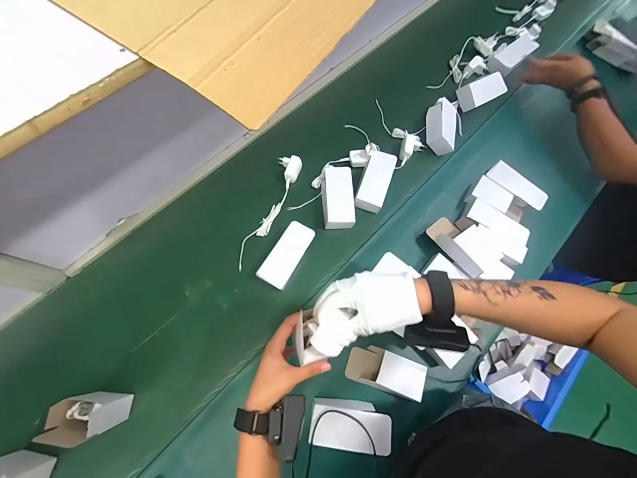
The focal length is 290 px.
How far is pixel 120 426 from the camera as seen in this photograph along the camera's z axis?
530mm

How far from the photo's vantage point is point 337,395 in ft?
1.895

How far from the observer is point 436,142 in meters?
0.743

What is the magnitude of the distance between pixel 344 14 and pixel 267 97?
0.126m

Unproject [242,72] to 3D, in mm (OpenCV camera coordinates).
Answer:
(-67, -147, 255)

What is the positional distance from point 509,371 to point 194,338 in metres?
1.034

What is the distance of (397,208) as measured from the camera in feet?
2.366

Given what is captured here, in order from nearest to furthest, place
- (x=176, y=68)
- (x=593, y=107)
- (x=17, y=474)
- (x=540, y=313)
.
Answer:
(x=176, y=68)
(x=540, y=313)
(x=17, y=474)
(x=593, y=107)

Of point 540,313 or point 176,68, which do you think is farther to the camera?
point 540,313

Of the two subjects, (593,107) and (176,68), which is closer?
(176,68)

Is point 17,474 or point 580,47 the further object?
point 580,47

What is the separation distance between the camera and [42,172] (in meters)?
0.521

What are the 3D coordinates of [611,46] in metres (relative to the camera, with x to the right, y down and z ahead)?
(0.969, -0.636, 0.953)

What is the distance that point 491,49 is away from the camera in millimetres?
911

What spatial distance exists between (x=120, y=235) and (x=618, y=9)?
1796 mm

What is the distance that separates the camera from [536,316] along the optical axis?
0.308 meters

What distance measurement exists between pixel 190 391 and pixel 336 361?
30.1 cm

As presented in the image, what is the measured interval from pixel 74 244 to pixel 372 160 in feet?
2.258

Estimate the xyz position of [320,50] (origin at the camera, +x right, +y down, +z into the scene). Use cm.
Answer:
(0.2, -17.7, 27.1)

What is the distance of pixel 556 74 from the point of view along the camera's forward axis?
788 mm

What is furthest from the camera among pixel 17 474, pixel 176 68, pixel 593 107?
pixel 593 107

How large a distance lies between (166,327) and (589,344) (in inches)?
26.78

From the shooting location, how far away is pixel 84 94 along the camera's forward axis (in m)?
0.240
